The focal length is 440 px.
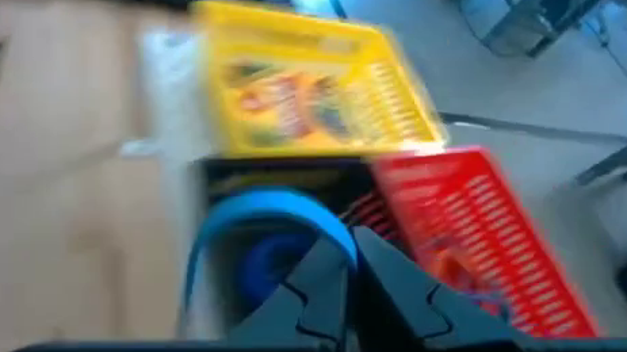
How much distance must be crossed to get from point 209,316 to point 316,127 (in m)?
0.136

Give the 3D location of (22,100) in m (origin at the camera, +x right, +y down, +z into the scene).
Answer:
(-0.251, -0.065, 0.379)

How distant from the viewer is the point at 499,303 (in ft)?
0.950

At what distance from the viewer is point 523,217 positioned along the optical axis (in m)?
0.300

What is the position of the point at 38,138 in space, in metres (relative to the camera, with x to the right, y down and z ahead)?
(-0.231, -0.031, 0.369)

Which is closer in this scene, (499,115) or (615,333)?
(615,333)

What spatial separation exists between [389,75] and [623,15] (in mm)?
5493

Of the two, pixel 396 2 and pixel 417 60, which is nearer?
pixel 417 60

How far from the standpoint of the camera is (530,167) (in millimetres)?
2432

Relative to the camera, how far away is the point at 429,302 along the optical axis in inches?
2.70

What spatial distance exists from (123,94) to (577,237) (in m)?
2.452

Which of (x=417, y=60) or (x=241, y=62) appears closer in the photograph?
(x=241, y=62)

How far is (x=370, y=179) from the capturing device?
0.850 ft

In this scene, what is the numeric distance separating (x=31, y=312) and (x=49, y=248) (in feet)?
0.157

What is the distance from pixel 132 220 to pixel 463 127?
217.6 centimetres

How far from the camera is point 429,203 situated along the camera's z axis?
334 mm

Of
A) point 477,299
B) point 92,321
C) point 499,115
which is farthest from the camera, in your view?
point 499,115

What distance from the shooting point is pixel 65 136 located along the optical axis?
381mm

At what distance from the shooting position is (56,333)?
30.3cm

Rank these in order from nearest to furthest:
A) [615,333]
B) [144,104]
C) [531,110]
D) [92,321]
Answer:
1. [92,321]
2. [144,104]
3. [615,333]
4. [531,110]

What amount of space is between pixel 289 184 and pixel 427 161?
0.329 feet

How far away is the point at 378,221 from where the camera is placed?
0.837 ft

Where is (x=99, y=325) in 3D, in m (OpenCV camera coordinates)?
(-0.155, 0.109, 0.319)
